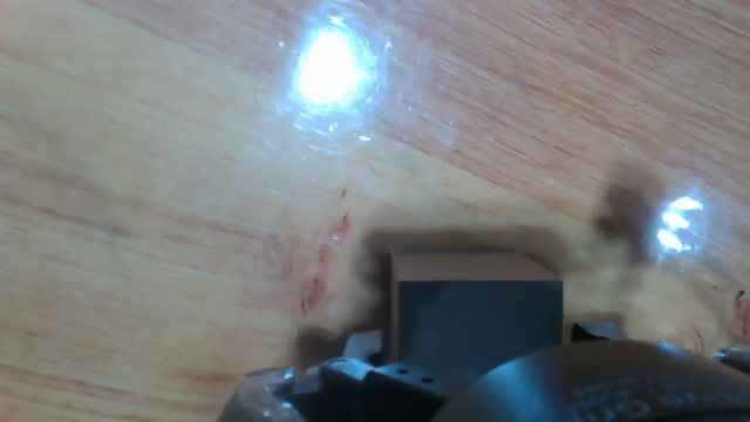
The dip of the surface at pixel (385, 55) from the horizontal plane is 0 deg.
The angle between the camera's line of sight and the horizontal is 85 deg.
